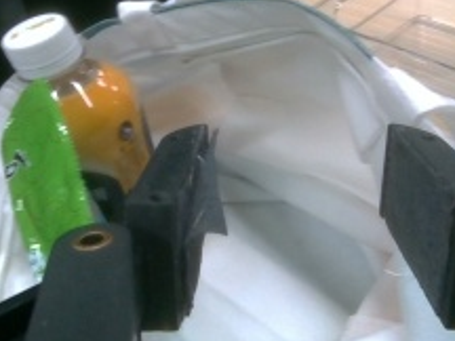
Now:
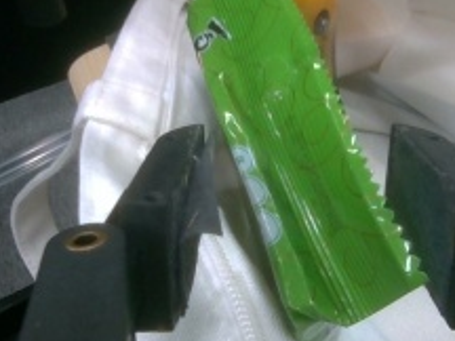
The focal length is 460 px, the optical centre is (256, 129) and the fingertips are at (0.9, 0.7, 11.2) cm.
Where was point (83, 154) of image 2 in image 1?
out of view
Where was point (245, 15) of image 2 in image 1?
[37, 147]
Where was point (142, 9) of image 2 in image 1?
out of view
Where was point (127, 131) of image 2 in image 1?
out of view
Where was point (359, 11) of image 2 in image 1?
[191, 100]
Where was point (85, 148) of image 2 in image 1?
out of view
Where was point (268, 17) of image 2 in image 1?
[51, 149]
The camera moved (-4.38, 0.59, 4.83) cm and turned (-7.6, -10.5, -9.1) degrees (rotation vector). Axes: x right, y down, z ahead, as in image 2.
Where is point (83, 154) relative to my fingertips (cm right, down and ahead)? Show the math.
Same point in image 1: out of view, so can't triangulate
Depth by eye ~ 15.7 cm
Right of the camera = (x - centre x) * depth / focal length = (83 - 256) * 15.7 / 460 = -5.9 cm
Down from the camera = (y - centre y) * depth / focal length = (154 - 129) * 15.7 / 460 = 0.9 cm
Offset = (right, down, depth) - fingertips = (-5.9, 0.9, 15.7) - (0.9, 0.7, 11.2) = (-6.8, 0.2, 4.5) cm
Would the fingertips close on that exact spot? no
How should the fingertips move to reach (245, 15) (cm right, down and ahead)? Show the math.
Same point in image 1: (37, 147)
Lens distortion: small
Corrected for the turn = (37, 147) rotated by (7.6, 10.5, 9.1) degrees = (136, 60)
Parallax in x = 136 - 245 = -109 px
Pixels from centre = 136 - 256 = -120 px
Depth = (focal length * move right - pixels from centre * move ahead) / parallax = (460 * (-4.38) - (-120) * 4.83) / (-109) = (-2014.8 - (-579.6)) / (-109) = -1435.2 / (-109) = 13.2 cm
Right of the camera = (x - centre x) * depth / focal length = (245 - 256) * 13.2 / 460 = -0.3 cm
Down from the camera = (y - centre y) * depth / focal length = (15 - 129) * 13.2 / 460 = -3.3 cm
Offset = (right, down, depth) - fingertips = (-0.3, -3.3, 13.2) - (0.9, 0.7, 11.2) = (-1.2, -4.0, 2.0) cm
Would the fingertips close on that exact spot? no
